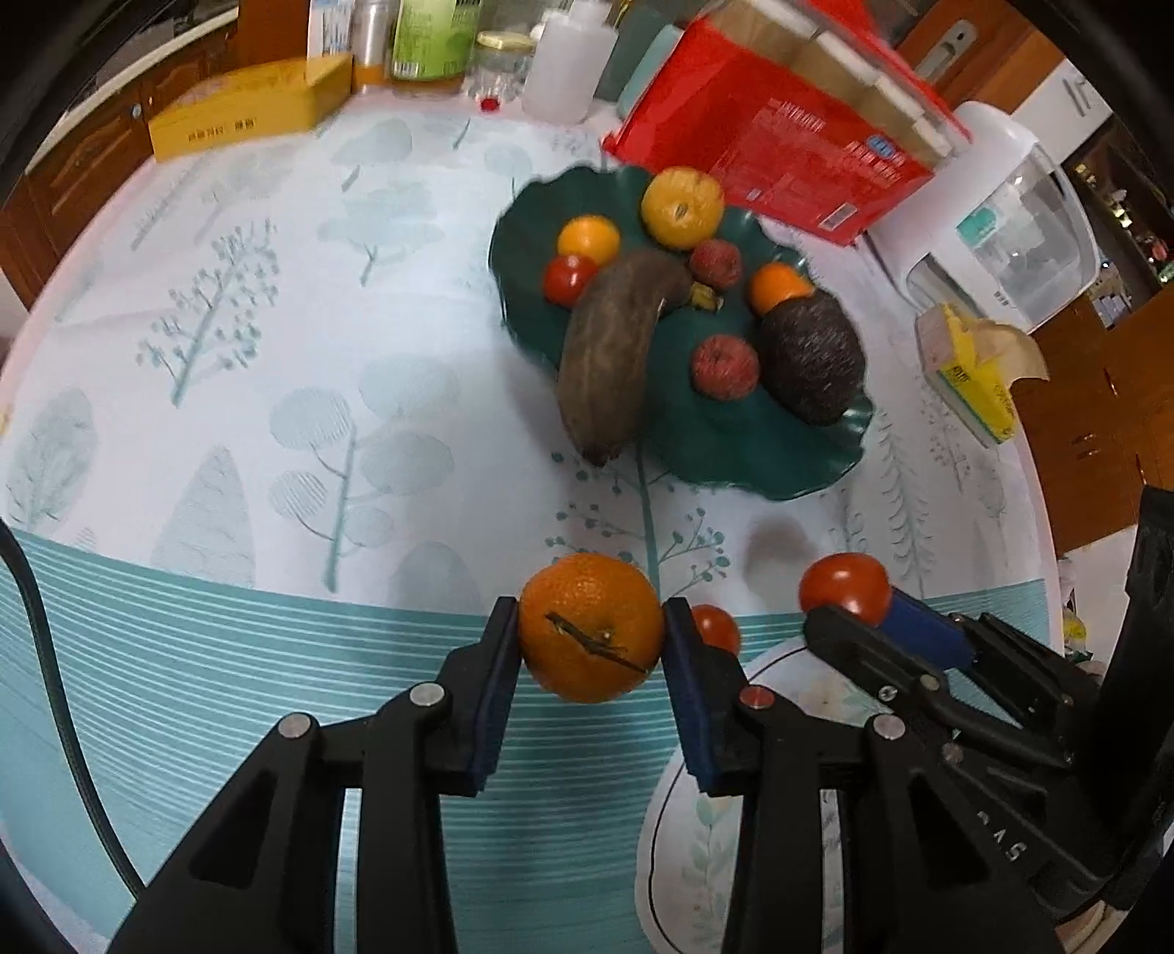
Q1. Rotating the picture 90 degrees counterclockwise, which would sit farther left, the red paper-cup pack at 778,140 or the dark avocado at 811,360?
A1. the red paper-cup pack

Q2. Seen from the camera, does reaching the red paper-cup pack at 778,140 from its left put the hand between the orange mandarin at 591,628 and the red paper-cup pack at 778,140?
A2. yes

Q3. If a second camera were placed far out along the first camera's view direction, facing back at it, which object would it see as closer, the red paper-cup pack at 778,140 or the orange mandarin at 591,628?
A3. the red paper-cup pack

Q4. If I poke the red paper-cup pack at 778,140 on its right side, will it slide toward the centre of the photo?
A4. yes

Q5. Scanning sideways across the image, starting from which edge, right or left, would the dark green leaf-shaped plate at 770,456 turn up sooner?
A5. right

Q6. To make the brown banana at 616,360's bounding box enclose the dark avocado at 811,360 as well, do you extend it on the right or left side?
A6. right

